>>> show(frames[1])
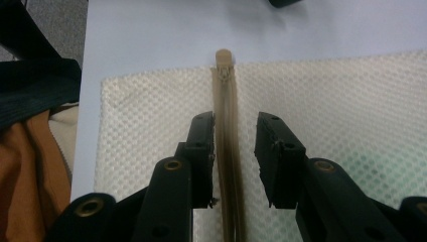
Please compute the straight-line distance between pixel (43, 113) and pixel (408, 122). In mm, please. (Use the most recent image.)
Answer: 308
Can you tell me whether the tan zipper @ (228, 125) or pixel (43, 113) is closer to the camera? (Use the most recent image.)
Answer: tan zipper @ (228, 125)
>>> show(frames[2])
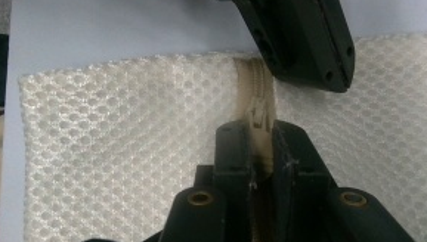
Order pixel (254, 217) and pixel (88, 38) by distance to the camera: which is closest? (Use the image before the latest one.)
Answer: pixel (254, 217)
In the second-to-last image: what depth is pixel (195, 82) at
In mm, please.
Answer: 147
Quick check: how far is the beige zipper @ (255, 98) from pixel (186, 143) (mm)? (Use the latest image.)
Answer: 31
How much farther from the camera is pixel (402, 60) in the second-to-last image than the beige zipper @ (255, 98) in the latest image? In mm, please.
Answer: 45
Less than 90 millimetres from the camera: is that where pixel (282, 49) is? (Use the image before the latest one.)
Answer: No
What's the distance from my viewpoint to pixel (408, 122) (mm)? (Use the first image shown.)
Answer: 130
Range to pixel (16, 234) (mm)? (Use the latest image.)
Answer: 116
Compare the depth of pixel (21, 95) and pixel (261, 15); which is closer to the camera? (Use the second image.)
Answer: pixel (261, 15)
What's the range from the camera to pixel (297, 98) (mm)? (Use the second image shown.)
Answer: 119
